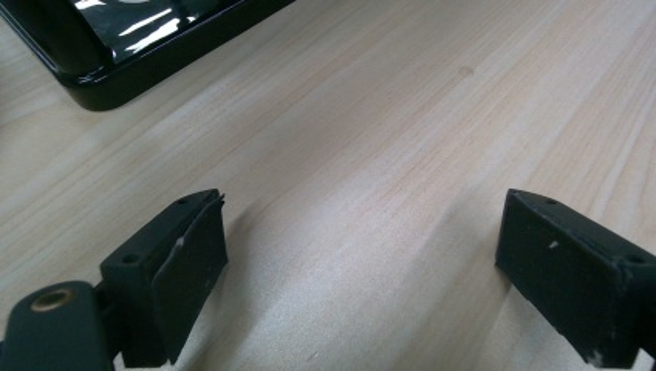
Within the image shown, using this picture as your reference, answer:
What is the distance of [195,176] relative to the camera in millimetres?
114

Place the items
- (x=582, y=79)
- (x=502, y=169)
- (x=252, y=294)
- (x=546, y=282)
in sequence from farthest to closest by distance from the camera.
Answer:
1. (x=582, y=79)
2. (x=502, y=169)
3. (x=252, y=294)
4. (x=546, y=282)

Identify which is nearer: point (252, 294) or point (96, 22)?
point (252, 294)

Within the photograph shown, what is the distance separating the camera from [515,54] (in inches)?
5.66

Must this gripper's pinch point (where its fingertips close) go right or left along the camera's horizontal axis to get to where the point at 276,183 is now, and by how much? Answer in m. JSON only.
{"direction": "left", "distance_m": 0.027}

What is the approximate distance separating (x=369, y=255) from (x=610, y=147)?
99 mm

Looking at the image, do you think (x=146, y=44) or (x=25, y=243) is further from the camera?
(x=146, y=44)

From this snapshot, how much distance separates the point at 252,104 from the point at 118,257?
83mm

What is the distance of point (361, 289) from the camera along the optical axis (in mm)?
98

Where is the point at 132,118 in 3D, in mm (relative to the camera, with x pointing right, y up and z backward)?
(-74, 25, -126)

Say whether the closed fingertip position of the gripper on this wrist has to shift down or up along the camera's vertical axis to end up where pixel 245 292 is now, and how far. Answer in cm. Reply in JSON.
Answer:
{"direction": "down", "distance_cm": 2.4}

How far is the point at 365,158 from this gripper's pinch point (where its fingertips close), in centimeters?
1.8

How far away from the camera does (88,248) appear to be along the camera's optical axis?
0.336ft

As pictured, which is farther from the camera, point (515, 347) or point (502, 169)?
point (502, 169)

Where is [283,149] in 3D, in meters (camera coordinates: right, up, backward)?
(-0.016, 0.013, -0.120)

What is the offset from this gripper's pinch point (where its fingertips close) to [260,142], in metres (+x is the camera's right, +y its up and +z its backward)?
(-0.034, 0.023, -0.008)

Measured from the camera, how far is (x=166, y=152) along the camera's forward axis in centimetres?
11.9

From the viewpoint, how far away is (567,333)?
68mm

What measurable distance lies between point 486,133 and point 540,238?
0.201 ft

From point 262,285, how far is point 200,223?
3.2 cm

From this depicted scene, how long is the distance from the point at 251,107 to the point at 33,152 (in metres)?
0.078

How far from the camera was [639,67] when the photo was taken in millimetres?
141

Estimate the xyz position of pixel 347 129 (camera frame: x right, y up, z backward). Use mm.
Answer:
(7, 21, -125)

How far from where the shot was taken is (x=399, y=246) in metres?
0.104

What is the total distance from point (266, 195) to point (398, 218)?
0.044 metres

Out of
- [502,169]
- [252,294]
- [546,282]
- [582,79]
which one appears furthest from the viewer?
[582,79]

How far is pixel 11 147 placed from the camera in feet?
0.391
